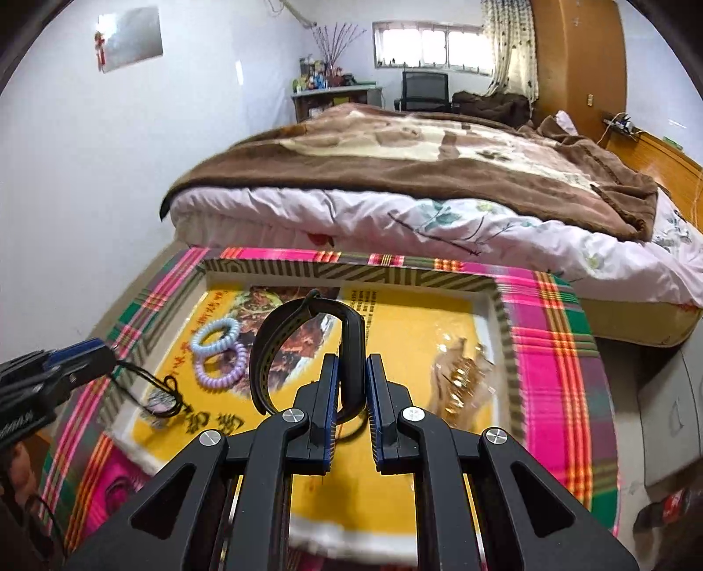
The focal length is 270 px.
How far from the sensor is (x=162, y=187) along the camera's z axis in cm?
111.8

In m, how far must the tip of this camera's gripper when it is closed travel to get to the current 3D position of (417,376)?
0.093

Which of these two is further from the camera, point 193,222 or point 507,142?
point 507,142

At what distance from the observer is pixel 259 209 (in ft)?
1.947

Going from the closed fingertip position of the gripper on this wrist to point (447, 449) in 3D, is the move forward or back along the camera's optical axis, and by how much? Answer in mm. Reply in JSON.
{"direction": "back", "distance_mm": 68}

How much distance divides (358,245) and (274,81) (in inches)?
83.76

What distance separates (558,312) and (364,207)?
40.9 cm

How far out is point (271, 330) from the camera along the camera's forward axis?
0.132 meters

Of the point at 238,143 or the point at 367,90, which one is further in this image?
the point at 367,90

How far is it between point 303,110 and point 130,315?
2538 millimetres

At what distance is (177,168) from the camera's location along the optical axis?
117.6cm

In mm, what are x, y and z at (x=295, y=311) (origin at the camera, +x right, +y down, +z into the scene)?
(-27, 9, 135)

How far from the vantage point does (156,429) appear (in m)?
0.173

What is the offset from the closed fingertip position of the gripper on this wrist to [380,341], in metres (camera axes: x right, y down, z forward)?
(0.025, 0.003, 0.099)

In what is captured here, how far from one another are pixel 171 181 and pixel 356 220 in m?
1.279

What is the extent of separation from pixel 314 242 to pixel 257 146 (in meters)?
0.435

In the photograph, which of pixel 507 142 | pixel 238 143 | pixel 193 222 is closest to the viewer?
pixel 193 222

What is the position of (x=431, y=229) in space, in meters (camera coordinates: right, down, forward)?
(0.157, -0.125, 0.489)

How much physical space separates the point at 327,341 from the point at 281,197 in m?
0.465

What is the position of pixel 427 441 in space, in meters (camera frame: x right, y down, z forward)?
(0.022, 0.041, 0.065)

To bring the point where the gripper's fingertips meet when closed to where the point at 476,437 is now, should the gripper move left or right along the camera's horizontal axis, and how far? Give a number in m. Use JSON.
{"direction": "right", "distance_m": 0.039}

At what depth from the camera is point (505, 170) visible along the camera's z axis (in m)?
0.675

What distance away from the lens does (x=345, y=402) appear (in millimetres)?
107

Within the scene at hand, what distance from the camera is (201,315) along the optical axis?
0.270m

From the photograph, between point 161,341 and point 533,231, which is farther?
point 533,231

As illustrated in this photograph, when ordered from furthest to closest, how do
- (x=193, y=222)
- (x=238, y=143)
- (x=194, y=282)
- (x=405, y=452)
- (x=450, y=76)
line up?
(x=450, y=76), (x=238, y=143), (x=193, y=222), (x=194, y=282), (x=405, y=452)

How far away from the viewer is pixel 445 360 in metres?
0.159
